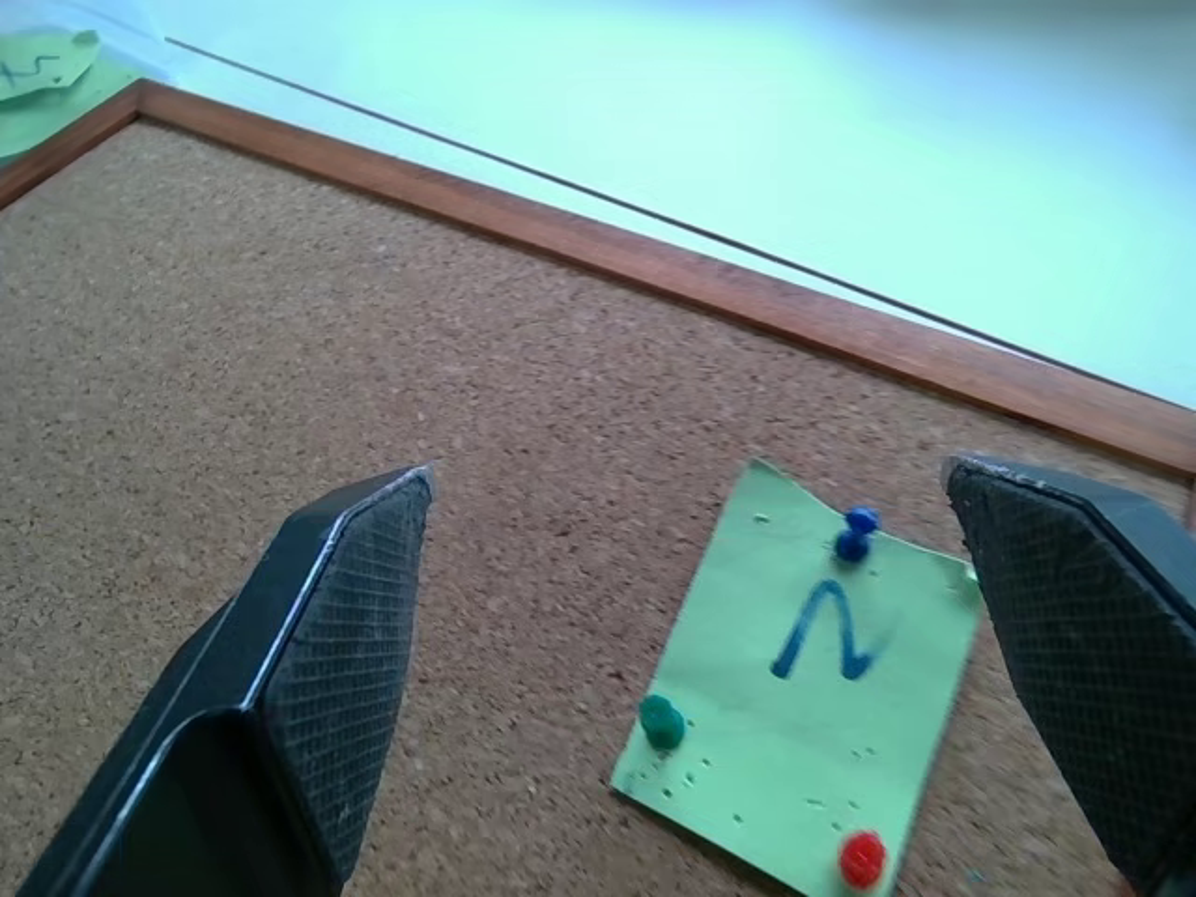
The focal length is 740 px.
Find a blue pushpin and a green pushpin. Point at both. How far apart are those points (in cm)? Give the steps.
Blue pushpin: at (853, 542), depth ≈ 15.5 cm
Green pushpin: at (662, 720), depth ≈ 13.8 cm
Gap across the image ≈ 5.2 cm
Depth gap = 15.5 - 13.8 = 1.7 cm
Distance = √(gap across the image² + depth gap²) = √(5.2² + 1.7²) = 5.5 cm
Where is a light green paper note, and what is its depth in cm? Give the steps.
Pixel: (808, 757)
Edges: (673, 633), (937, 742)
Size in pixels = √((937 - 673)² + (742 - 633)²) = 286 px
Physical size ≈ 5.3 cm
Distance from the camera = focal length · physical size / size in pixels = 740 · 5.3 / 286 = 13.7 cm
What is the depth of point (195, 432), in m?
0.19
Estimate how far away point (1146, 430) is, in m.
0.17
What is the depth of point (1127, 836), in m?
0.07
